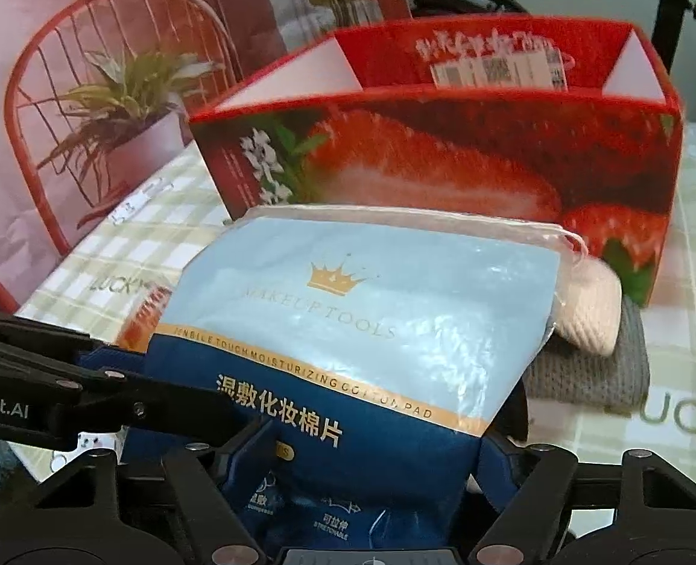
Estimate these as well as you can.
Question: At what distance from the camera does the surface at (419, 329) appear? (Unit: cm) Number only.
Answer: 13.9

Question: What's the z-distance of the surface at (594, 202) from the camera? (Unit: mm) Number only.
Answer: 201

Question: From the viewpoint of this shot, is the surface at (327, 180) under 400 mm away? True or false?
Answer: true

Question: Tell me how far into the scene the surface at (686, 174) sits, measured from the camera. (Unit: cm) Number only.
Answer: 31.5

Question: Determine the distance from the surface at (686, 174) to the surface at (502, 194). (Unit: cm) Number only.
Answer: 24.6

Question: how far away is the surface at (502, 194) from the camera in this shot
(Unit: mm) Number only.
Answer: 227

